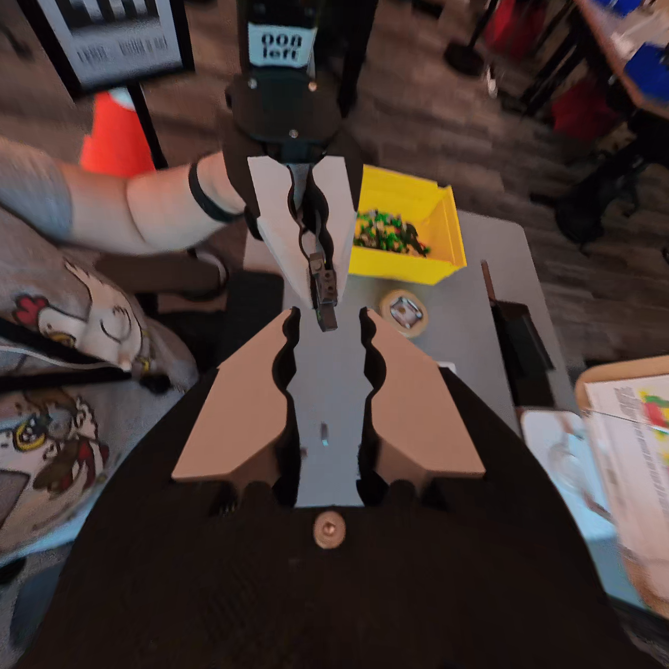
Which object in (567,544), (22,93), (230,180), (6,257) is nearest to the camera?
(567,544)

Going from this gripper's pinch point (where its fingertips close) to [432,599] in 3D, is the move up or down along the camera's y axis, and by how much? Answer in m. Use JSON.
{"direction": "down", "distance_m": 0.053}

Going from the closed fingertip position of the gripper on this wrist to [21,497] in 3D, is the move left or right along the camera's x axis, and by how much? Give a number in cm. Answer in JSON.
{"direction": "left", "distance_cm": 27.9}

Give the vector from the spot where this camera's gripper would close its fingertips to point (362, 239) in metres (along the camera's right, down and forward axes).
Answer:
(0.067, -0.204, 0.491)

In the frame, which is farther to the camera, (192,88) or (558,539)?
(192,88)

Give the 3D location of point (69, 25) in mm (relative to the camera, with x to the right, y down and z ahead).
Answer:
(-422, -491, 447)

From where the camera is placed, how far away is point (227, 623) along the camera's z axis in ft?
0.132

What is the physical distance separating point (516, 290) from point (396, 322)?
1.334ft

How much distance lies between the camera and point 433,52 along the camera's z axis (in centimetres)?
251.6

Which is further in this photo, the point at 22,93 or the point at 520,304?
the point at 22,93

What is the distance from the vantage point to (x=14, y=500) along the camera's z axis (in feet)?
0.812

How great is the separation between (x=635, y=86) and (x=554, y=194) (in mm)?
805

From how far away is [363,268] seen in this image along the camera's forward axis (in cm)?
58.6

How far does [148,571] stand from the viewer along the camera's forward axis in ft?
0.148

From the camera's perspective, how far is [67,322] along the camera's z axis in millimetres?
301

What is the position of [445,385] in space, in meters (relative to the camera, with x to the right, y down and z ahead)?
(0.034, 0.016, 0.086)

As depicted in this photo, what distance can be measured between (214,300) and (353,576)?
1.354 metres

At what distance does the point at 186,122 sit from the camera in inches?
61.30

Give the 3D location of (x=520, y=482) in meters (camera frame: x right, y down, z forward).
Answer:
(0.040, 0.032, 0.061)

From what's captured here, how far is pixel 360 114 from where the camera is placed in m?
1.963

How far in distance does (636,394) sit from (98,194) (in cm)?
78.7

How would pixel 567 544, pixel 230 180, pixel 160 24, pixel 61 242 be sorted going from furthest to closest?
pixel 160 24 → pixel 61 242 → pixel 230 180 → pixel 567 544

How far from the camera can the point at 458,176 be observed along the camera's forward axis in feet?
6.538

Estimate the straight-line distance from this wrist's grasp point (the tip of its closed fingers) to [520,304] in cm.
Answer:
73.2

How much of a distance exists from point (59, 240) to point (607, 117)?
149.90 inches

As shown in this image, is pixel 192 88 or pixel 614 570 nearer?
pixel 614 570

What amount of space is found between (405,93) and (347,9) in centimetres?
102.4
